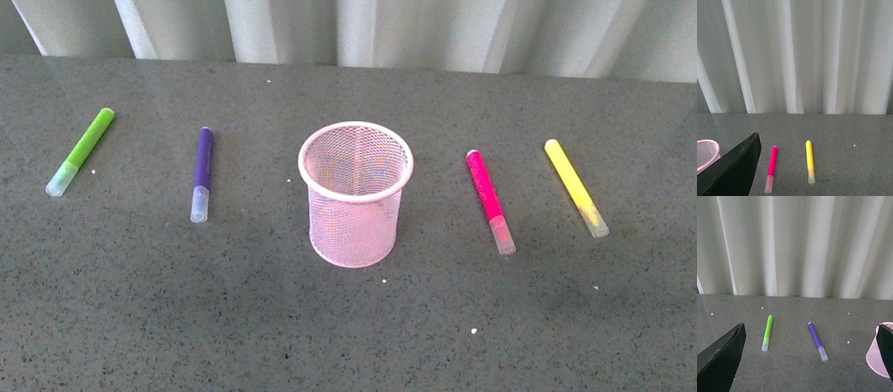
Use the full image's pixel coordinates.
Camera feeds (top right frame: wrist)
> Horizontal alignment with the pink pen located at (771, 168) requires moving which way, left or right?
Left
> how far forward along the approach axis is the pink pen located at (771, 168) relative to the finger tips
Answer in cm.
20.2 centimetres
